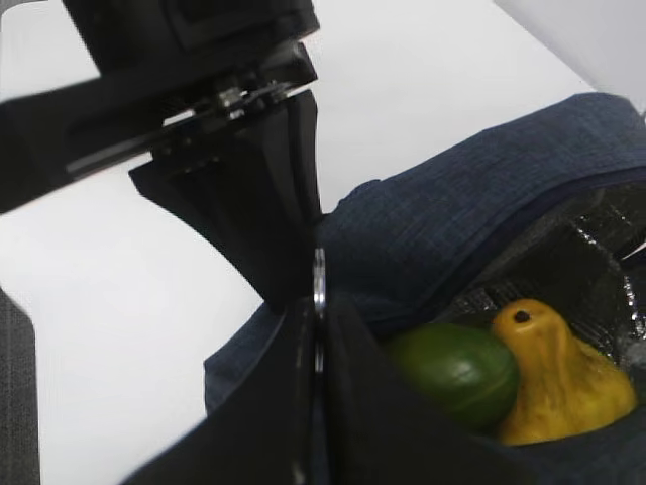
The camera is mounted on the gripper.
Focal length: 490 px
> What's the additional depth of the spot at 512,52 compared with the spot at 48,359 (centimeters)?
30.8 cm
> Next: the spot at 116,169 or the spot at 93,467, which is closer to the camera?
the spot at 93,467
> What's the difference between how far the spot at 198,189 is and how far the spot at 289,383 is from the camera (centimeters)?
7.9 cm
